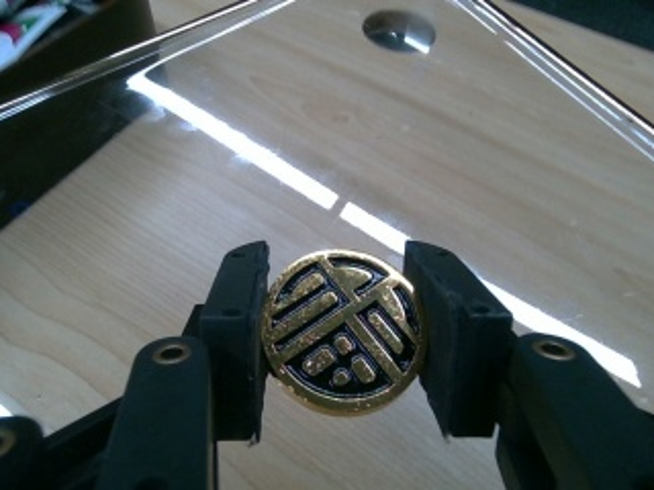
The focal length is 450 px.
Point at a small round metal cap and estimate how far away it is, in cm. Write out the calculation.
Position in the image: (399, 31)
Edge pixels: (362, 28), (433, 34)
Span in pixels = sqrt((433 - 362)^2 + (34 - 28)^2) = 71 px
Actual span ≈ 4.9 cm
Distance = focal length * actual span / span in pixels = 450 * 4.9 / 71 = 31.1 cm
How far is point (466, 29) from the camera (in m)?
0.304
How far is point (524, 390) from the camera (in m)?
0.065
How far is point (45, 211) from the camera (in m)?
0.212
